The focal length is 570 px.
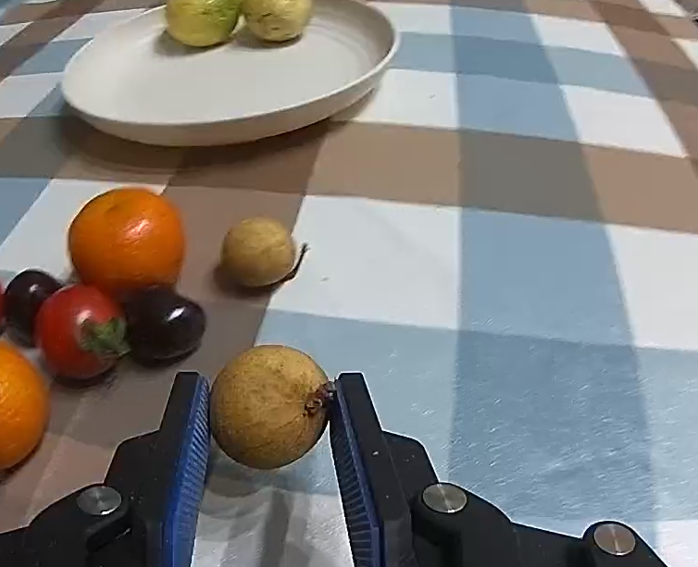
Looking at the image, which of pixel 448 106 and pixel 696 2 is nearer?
pixel 448 106

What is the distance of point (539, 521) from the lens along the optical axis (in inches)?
5.66

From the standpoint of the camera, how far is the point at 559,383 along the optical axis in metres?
0.175

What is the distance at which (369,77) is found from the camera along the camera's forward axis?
263 millimetres

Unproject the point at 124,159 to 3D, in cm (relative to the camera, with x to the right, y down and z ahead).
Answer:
(-11.2, -6.3, 26.6)

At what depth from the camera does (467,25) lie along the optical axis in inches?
15.00

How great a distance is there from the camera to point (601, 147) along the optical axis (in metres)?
0.269

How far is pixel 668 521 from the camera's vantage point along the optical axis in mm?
139

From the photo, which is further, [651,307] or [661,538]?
[651,307]

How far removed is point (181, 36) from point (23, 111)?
0.384ft

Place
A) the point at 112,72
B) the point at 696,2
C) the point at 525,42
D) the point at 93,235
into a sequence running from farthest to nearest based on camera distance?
1. the point at 696,2
2. the point at 525,42
3. the point at 112,72
4. the point at 93,235

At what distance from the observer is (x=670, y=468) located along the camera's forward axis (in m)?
0.151

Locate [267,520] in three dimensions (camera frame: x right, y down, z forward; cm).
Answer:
(-2.1, 6.5, 14.5)

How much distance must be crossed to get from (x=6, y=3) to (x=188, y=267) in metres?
0.983

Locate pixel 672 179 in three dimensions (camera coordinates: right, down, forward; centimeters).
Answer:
(16.6, -4.9, 25.1)

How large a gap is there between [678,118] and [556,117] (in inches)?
3.44

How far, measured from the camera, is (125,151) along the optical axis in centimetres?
27.2

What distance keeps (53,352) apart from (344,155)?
0.160m

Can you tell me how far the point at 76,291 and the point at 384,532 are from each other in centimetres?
13.1

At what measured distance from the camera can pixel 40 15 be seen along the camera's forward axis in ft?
1.522

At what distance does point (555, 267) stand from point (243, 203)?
0.132 m

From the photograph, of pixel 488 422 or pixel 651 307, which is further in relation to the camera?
pixel 651 307

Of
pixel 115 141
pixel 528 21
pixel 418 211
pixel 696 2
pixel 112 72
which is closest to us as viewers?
pixel 418 211
